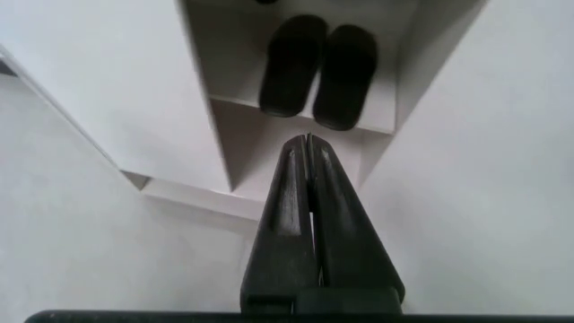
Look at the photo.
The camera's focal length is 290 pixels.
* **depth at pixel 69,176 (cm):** 80.1
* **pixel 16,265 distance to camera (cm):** 67.8
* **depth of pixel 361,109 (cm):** 46.9
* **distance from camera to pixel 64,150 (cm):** 84.2
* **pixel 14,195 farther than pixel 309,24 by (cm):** 27.7
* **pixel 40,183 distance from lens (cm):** 79.1
